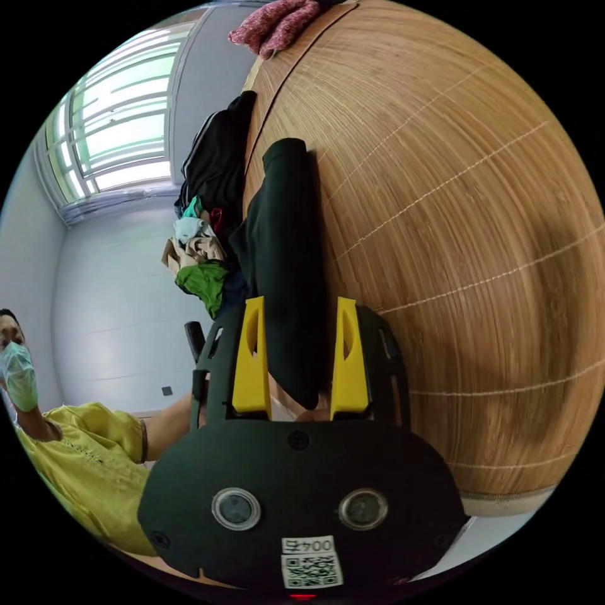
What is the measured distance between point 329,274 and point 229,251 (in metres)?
0.593

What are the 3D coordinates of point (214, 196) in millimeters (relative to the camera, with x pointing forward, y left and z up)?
(556, 347, 430)

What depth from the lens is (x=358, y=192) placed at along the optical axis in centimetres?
14.0

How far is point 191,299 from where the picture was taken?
5.917 ft

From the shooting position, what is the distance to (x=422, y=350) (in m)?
0.111

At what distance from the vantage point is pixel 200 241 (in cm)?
60.3

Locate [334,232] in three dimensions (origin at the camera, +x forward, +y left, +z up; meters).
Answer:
(0.181, -0.034, 0.082)

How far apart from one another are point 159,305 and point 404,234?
2267mm

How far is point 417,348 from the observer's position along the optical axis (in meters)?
0.115

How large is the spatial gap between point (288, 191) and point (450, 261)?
0.178 m

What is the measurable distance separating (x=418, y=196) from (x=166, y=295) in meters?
2.281

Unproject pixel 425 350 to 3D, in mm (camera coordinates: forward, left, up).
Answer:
(109, -90, -32)

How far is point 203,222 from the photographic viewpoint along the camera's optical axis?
1.853ft

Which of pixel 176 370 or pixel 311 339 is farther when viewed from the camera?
pixel 176 370

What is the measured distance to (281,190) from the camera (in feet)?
0.586

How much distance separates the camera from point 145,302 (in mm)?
1512

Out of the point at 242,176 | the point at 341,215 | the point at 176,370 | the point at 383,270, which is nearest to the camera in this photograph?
the point at 383,270

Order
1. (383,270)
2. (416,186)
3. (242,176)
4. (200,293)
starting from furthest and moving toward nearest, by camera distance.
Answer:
(200,293) > (242,176) > (383,270) > (416,186)

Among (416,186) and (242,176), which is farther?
(242,176)

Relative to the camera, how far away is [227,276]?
67.2cm

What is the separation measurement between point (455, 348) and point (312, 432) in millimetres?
107

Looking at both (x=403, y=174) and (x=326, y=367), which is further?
(x=326, y=367)

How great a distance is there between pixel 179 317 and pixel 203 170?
5.603ft
